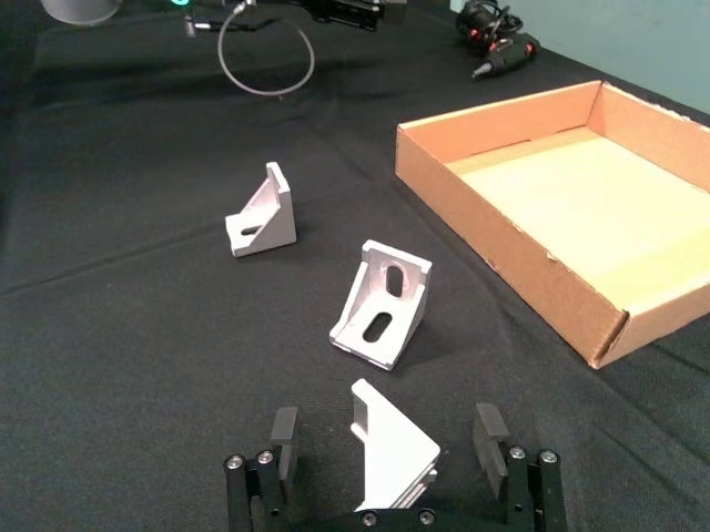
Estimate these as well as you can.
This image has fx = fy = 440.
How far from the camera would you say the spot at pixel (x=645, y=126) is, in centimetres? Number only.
34.8

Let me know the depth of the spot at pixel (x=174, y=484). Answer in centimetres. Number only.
17.5

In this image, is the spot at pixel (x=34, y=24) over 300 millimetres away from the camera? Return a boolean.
True

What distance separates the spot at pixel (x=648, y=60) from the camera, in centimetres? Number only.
70.1

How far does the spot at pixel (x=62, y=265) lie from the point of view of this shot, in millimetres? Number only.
267

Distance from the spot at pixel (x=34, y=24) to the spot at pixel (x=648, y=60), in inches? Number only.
36.5

